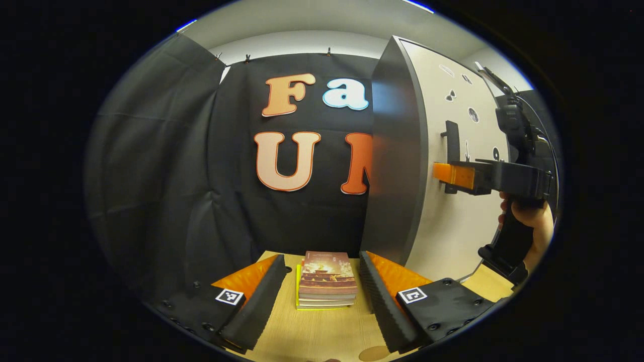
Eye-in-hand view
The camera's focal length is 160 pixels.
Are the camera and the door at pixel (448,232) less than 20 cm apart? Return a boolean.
False
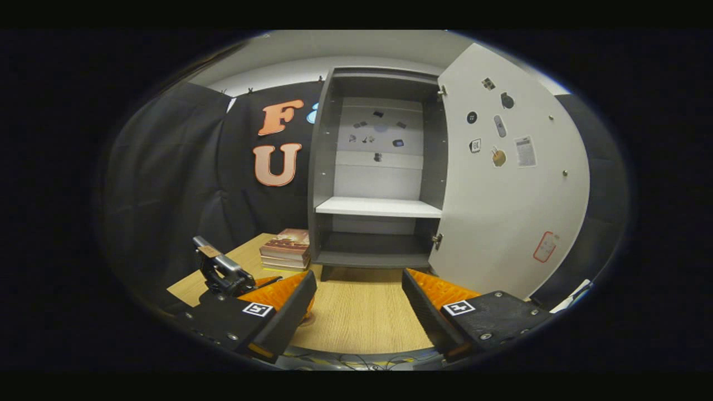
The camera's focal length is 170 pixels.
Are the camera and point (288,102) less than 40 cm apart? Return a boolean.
False
